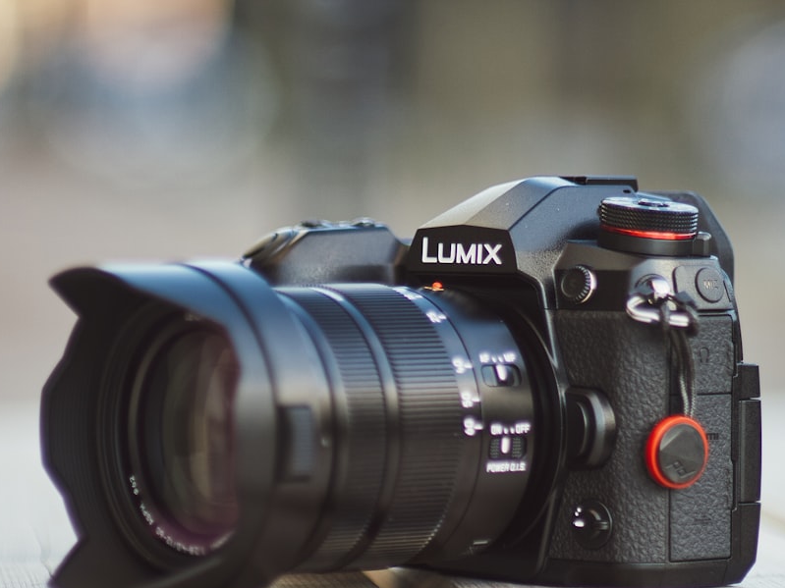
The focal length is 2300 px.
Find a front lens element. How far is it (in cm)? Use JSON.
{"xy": [190, 439], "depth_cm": 56.1}
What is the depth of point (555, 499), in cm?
58.6
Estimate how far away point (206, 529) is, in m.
0.552
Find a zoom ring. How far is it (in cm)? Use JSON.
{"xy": [414, 425], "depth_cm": 55.5}
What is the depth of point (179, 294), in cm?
52.8
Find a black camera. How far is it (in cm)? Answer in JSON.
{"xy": [418, 404], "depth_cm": 55.6}
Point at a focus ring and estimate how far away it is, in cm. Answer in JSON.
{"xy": [349, 424], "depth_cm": 53.8}
